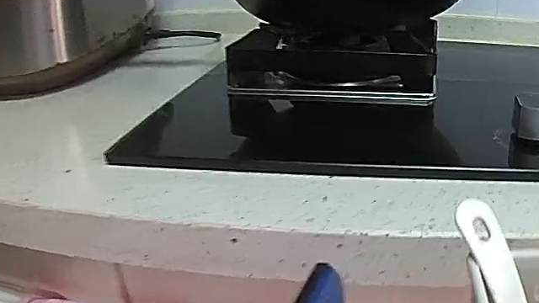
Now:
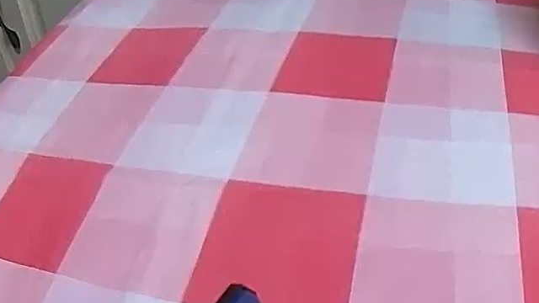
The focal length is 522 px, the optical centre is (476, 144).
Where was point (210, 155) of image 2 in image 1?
out of view
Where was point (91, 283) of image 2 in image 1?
out of view
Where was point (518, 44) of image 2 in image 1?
out of view
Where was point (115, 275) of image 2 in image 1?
out of view
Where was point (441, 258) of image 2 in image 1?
out of view
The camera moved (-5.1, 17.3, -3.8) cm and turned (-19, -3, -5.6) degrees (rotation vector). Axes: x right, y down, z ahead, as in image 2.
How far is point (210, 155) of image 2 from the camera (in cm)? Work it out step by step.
Match in image 1: out of view, so can't triangulate
Depth ≈ 19.4 cm
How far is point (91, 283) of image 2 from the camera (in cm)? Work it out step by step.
Match in image 1: out of view, so can't triangulate
Depth ≈ 14.0 cm
